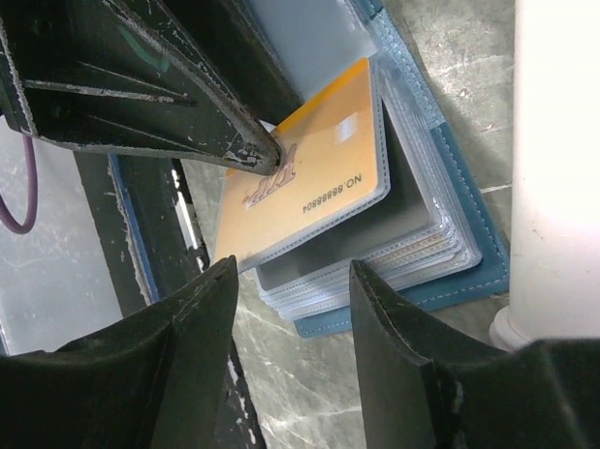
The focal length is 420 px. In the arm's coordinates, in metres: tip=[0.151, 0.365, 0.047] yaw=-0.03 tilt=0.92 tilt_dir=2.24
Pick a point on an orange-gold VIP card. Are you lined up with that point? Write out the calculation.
Orange-gold VIP card: pixel (284, 206)
Where the gripper would land if it went straight down: (311, 259)
Offset right in the image ≈ 0.000 m
Offset up in the image ≈ 0.022 m
Image right, in the arm's axes = (cos(yaw), sin(yaw)) = (cos(-0.03), sin(-0.03)) = (1.000, -0.030)
Image up, in the arm's axes = (-sin(yaw), cos(yaw)) = (0.030, 1.000)
Move = offset right · image right + offset up · image up = 0.000 · (1.000, -0.030) + 0.022 · (0.030, 1.000) = (0.001, 0.022) m
Goal = tip + move = (0.151, 0.365) + (0.001, 0.022) = (0.152, 0.387) m
Distance to move = √(0.001² + 0.022²) = 0.022 m
Lined up (within 0.02 m)? 0.022 ≥ 0.02, so no
